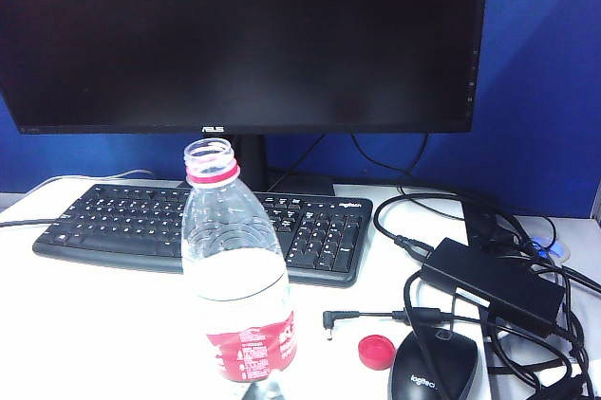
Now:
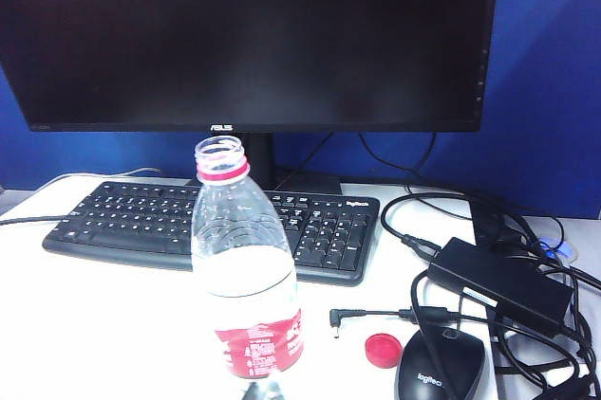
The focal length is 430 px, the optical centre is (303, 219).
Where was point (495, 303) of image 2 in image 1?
[487, 304]
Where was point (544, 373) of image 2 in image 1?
[537, 373]
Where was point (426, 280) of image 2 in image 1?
[419, 280]
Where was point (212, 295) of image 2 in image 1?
[203, 298]
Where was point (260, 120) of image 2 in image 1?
[252, 122]
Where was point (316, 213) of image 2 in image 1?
[309, 215]
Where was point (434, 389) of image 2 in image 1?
[427, 390]
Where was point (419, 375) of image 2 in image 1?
[412, 377]
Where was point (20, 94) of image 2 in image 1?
[9, 96]
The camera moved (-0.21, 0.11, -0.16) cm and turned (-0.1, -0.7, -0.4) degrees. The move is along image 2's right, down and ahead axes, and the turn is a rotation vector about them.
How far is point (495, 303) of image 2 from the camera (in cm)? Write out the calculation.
Same point in image 1: (487, 304)
Lens distortion: small
With the camera's turn undone = (487, 304) rotated by (0.1, 0.7, 0.4) degrees = (493, 305)
Shift in x = 493 − 495 = -2 px, too small to triangulate
Estimated depth ≈ 42.7 cm
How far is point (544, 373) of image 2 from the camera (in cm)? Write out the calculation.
Same point in image 1: (537, 373)
Lens distortion: small
With the camera's turn undone = (537, 373) rotated by (0.1, 0.7, 0.4) degrees = (543, 375)
Shift in y = 375 − 373 = 2 px, too small to triangulate
Estimated depth ≈ 42.5 cm
